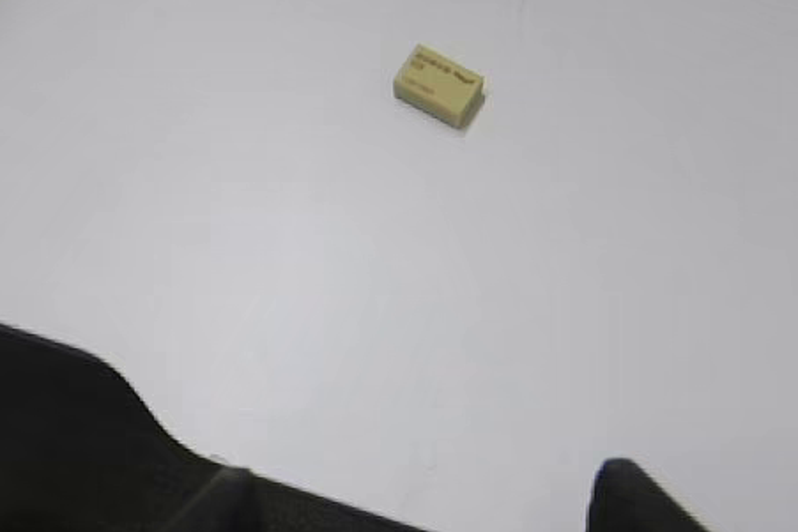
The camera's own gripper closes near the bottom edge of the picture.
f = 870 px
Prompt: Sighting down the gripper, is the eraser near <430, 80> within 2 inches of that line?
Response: yes

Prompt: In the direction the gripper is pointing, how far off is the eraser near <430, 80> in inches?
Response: 10.6 inches

